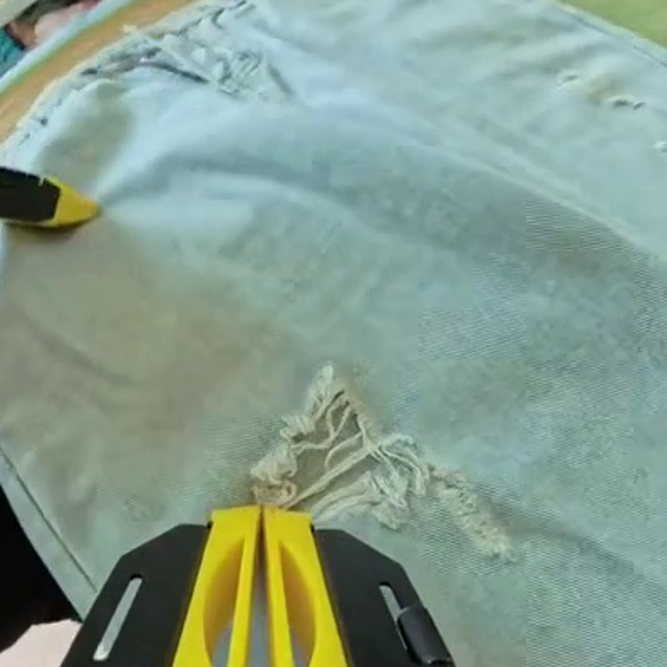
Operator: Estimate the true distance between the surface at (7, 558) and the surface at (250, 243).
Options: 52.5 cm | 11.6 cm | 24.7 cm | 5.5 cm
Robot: 24.7 cm
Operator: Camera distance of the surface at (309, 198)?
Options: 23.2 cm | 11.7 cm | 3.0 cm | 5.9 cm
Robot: 23.2 cm
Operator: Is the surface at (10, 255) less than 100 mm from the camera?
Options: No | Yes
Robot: No
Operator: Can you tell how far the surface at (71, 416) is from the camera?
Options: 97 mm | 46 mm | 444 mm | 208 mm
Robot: 208 mm
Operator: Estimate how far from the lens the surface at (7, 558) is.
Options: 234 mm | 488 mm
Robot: 234 mm
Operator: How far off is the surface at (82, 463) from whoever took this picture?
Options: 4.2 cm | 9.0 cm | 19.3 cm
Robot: 19.3 cm
